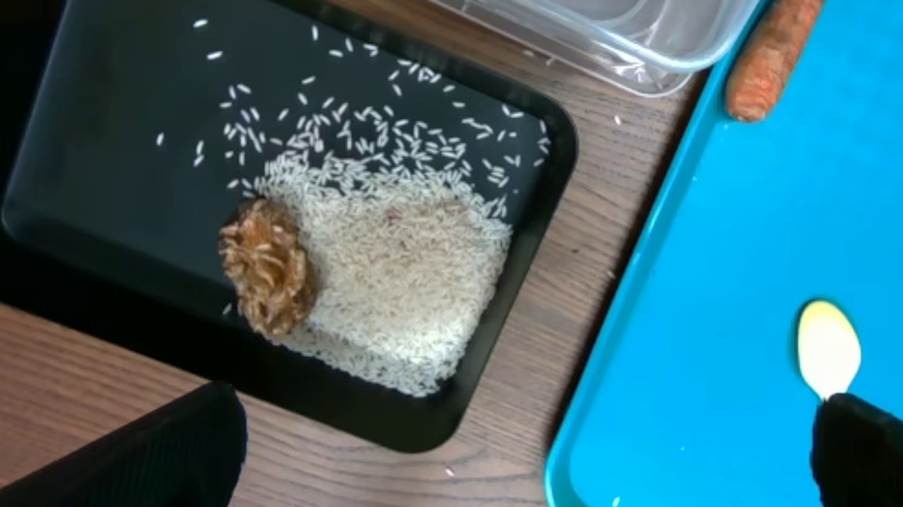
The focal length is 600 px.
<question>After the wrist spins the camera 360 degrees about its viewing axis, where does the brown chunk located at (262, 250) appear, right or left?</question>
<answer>Left</answer>
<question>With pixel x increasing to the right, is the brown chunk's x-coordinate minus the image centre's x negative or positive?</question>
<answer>Negative</answer>
